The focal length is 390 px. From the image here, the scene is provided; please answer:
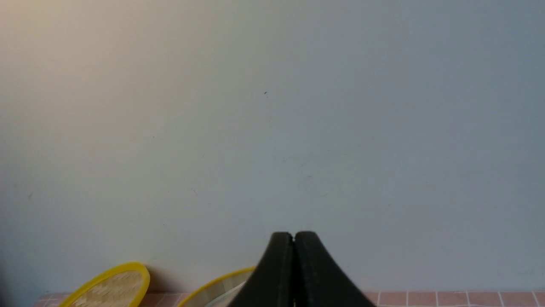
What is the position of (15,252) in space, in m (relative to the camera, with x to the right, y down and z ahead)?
(-0.662, 0.229, 0.965)

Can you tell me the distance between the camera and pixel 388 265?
682 mm

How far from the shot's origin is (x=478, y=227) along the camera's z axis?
614 millimetres

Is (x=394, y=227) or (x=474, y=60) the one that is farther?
(x=394, y=227)

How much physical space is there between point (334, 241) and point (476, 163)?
0.882ft

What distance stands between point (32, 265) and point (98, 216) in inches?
11.50

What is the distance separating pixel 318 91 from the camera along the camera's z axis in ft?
1.990

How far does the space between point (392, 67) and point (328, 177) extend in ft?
0.670

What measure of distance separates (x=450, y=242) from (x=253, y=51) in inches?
17.50

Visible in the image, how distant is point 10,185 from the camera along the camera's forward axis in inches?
34.91

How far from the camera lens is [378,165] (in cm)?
62.3

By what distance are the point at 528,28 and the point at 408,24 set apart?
0.150 meters

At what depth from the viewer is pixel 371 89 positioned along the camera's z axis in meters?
0.583

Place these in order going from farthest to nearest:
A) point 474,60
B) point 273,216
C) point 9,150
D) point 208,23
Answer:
point 9,150
point 273,216
point 208,23
point 474,60

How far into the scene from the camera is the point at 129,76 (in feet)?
2.281

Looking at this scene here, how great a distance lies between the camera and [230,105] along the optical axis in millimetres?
658

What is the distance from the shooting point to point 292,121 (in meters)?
0.637

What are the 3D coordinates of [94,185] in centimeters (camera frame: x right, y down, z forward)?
(-38.9, 5.2, 81.0)

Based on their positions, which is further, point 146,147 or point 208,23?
point 146,147

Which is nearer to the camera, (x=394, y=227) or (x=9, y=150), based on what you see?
(x=394, y=227)

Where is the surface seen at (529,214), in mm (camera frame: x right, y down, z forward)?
(374, 81, 584)

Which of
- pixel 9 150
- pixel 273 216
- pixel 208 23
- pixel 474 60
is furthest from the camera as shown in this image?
pixel 9 150

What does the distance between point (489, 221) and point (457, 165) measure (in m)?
0.106
